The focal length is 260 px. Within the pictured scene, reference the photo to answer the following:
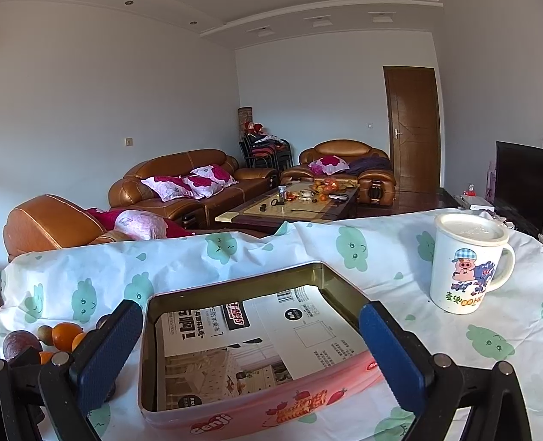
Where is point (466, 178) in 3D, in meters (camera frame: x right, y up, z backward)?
(2.611, 0.565, -2.771)

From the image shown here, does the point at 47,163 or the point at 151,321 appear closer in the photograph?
the point at 151,321

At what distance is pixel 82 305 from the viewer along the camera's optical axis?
27.7 centimetres

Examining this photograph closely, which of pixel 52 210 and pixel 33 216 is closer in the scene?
pixel 33 216

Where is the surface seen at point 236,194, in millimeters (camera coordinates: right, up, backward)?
(-377, 285, -2819)

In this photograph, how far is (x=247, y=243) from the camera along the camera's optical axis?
13.45 inches

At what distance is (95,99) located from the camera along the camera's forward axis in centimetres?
206.2

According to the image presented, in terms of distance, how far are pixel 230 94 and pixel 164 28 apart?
5.912 feet

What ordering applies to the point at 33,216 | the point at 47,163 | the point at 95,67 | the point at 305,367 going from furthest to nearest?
the point at 95,67
the point at 47,163
the point at 33,216
the point at 305,367

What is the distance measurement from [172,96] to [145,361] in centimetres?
363.4

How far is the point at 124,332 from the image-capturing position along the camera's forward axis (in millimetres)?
81

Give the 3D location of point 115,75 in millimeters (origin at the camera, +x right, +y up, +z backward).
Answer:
(-1694, 1640, -2229)

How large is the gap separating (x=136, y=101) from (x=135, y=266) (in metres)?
3.011

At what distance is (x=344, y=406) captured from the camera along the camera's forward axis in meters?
0.161

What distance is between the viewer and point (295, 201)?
198.8cm

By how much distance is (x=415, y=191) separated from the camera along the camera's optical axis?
13.099 feet

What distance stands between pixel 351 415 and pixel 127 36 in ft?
11.842

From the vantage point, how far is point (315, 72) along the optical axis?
12.984ft

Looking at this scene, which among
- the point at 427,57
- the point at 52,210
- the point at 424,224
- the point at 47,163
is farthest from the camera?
the point at 427,57

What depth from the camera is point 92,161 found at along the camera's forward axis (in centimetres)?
214.9

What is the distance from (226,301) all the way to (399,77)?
4.607m

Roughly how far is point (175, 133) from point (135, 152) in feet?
2.396

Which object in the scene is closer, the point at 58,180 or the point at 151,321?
the point at 151,321
